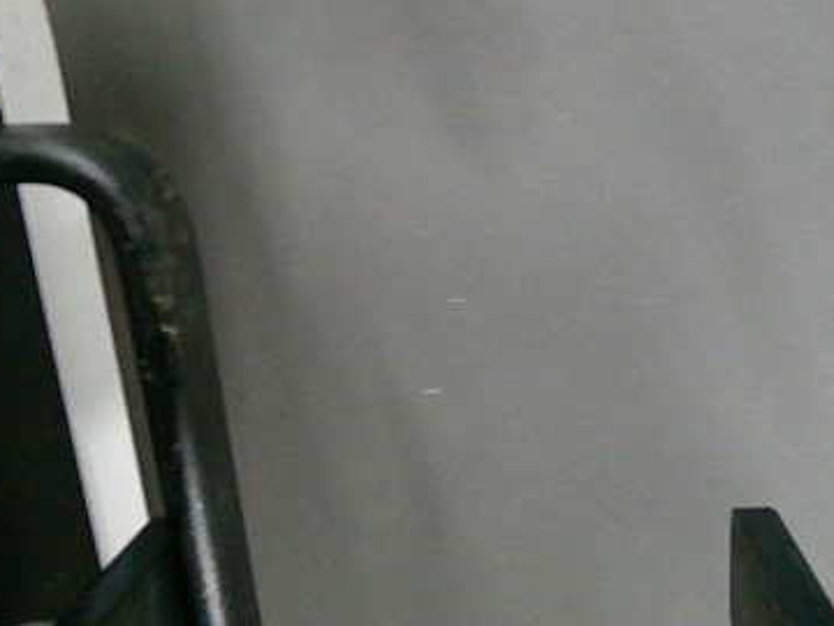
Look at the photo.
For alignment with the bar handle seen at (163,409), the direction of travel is left.
